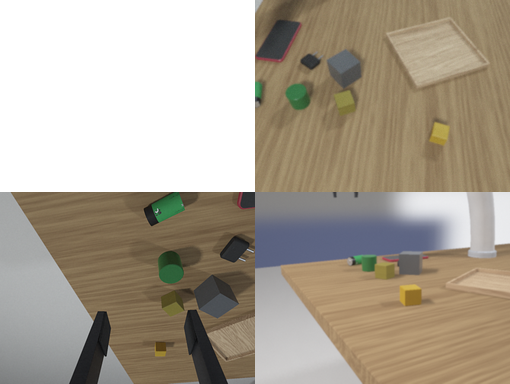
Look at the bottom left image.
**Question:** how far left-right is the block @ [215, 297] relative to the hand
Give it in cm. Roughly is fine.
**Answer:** Right 12 centimetres.

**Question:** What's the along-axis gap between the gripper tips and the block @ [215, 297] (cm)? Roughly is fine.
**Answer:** 14 centimetres.

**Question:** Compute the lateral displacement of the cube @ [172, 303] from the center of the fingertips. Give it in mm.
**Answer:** Right 49 millimetres.

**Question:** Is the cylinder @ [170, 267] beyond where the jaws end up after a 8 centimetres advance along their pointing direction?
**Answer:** Yes.

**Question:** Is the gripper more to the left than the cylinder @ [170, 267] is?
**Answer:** Yes.

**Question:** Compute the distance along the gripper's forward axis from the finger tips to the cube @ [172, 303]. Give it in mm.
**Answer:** 154 millimetres.

